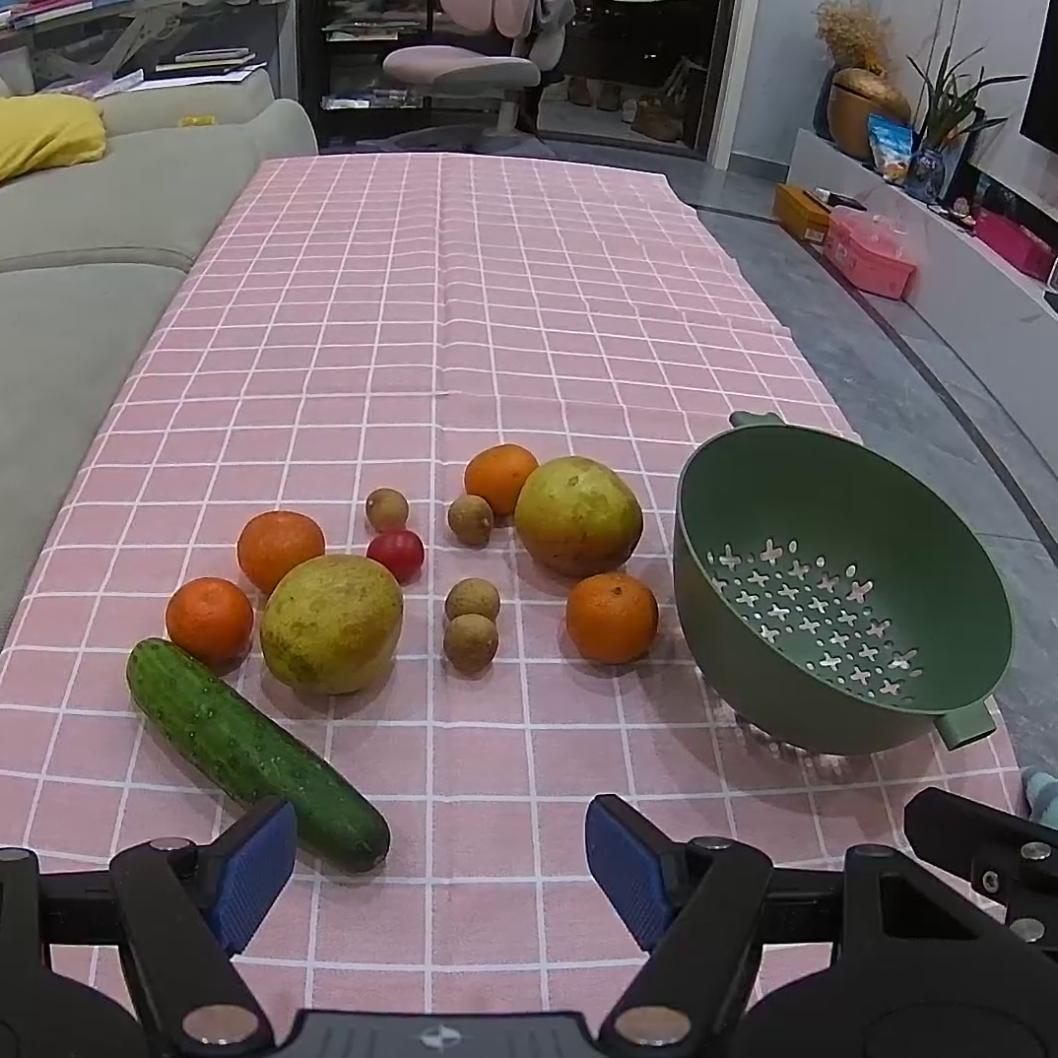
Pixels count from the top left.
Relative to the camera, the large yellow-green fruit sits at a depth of 36 cm.
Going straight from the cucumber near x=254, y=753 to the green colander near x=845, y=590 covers 35 cm.
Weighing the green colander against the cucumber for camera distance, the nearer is the cucumber.
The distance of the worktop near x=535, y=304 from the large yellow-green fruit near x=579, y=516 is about 34 cm.
